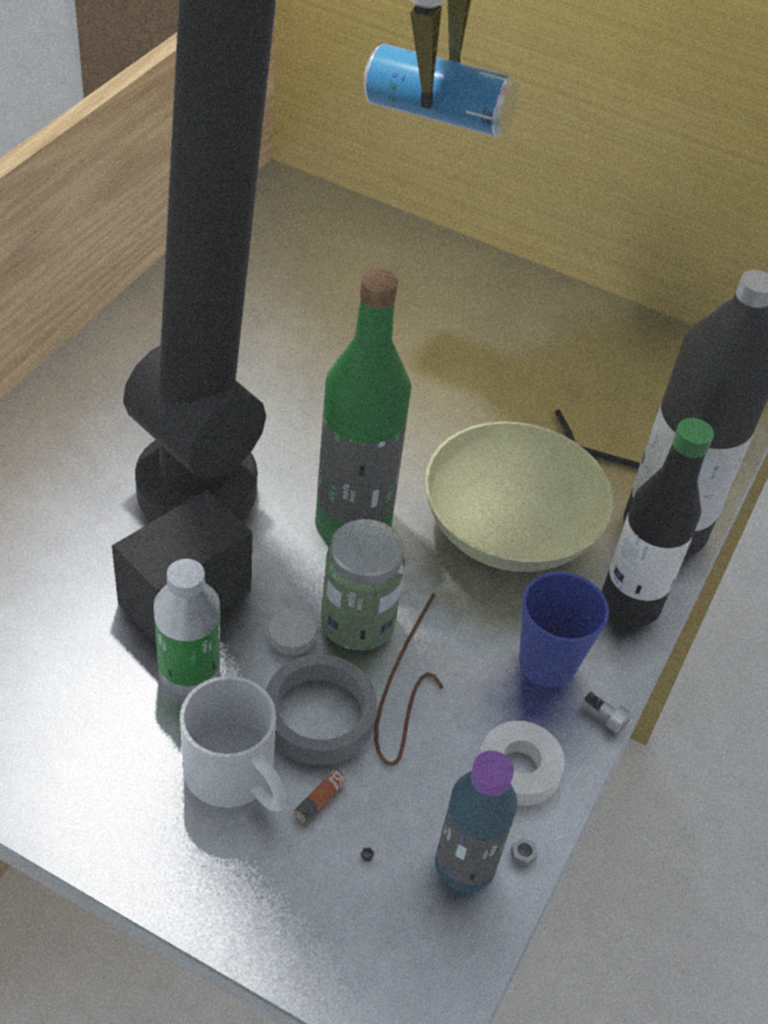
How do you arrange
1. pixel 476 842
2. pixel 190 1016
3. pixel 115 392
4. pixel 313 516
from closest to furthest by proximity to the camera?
pixel 476 842 → pixel 313 516 → pixel 115 392 → pixel 190 1016

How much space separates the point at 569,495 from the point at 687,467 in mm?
228

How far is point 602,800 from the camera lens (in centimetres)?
203.1

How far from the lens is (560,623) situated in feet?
3.902

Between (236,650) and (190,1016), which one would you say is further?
(190,1016)

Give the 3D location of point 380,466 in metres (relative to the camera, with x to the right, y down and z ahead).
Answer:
(-0.003, -0.041, 1.175)

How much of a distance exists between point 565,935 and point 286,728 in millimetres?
958

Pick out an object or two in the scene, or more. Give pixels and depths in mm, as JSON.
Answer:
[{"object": "jar", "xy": [362, 584], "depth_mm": 1112}]

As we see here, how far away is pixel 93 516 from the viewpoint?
1.260m

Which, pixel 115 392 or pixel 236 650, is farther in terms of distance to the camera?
pixel 115 392

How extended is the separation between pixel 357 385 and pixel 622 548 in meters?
0.285

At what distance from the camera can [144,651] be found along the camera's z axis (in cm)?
116.2

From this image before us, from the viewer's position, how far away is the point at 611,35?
1351mm

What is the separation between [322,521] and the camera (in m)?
1.251

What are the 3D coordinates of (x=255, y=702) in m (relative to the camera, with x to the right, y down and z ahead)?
(-0.105, 0.156, 1.070)

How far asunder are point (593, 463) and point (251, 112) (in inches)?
19.81

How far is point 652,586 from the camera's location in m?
1.185

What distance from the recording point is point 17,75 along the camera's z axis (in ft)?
10.616
